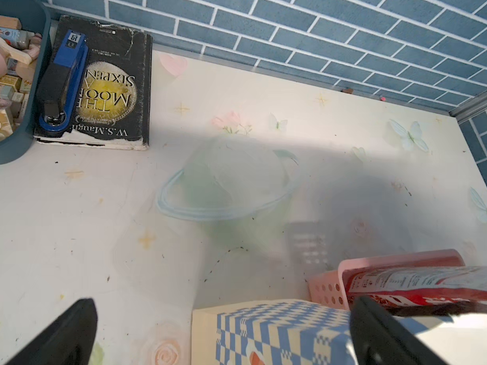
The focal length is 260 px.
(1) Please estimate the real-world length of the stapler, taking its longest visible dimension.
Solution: 15.2cm
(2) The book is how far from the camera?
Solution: 40.4cm
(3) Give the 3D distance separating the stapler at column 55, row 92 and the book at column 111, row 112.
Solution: 8.2cm
